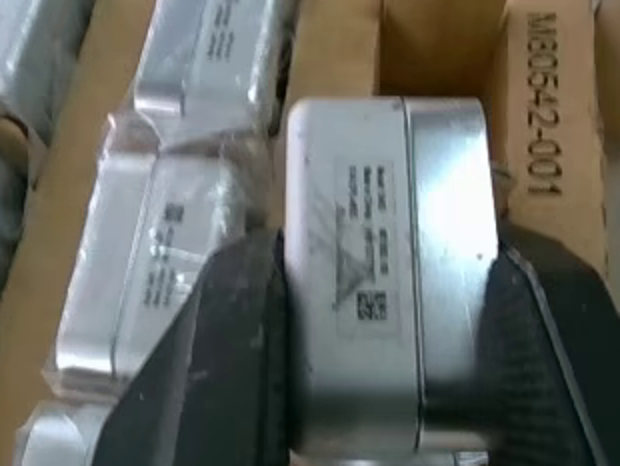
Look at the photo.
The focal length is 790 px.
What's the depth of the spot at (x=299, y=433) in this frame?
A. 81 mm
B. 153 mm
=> A.
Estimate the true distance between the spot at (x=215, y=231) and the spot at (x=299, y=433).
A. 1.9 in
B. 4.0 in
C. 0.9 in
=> A.
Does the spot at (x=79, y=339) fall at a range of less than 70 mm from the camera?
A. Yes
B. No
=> B.
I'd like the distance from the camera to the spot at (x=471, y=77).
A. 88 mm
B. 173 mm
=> B.
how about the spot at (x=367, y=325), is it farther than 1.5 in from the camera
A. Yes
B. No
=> A.
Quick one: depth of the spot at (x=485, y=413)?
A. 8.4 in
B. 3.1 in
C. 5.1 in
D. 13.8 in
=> B.
